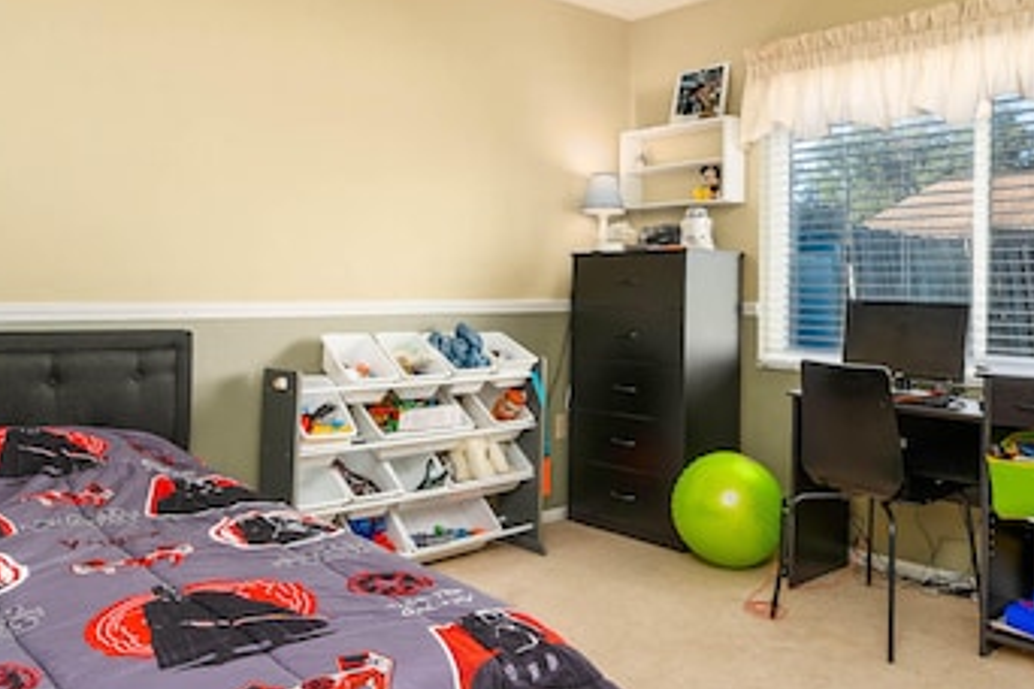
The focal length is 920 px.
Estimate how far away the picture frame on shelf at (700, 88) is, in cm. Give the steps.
Opposite edges: (673, 92), (728, 92)
Physical size ≈ 27.3 cm
Size in pixels = 728 - 673 = 55 px
Distance = focal length * physical size / size in pixels = 920 * 27.3 / 55 = 456.7 cm
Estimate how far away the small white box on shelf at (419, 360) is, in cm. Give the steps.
Opposite edges: (376, 333), (451, 375)
Physical size ≈ 36.5 cm
Size in pixels = sqrt((451 - 376)^2 + (375 - 333)^2) = 86 px
Distance = focal length * physical size / size in pixels = 920 * 36.5 / 86 = 390.5 cm
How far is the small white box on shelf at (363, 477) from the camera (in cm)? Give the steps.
Opposite edges: (329, 463), (397, 488)
Physical size ≈ 28.7 cm
Size in pixels = sqrt((397 - 329)^2 + (488 - 463)^2) = 72 px
Distance = focal length * physical size / size in pixels = 920 * 28.7 / 72 = 366.7 cm
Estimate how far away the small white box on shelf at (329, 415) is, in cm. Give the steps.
Opposite edges: (325, 375), (325, 447)
Physical size ≈ 27.3 cm
Size in pixels = 447 - 375 = 72 px
Distance = focal length * physical size / size in pixels = 920 * 27.3 / 72 = 348.8 cm
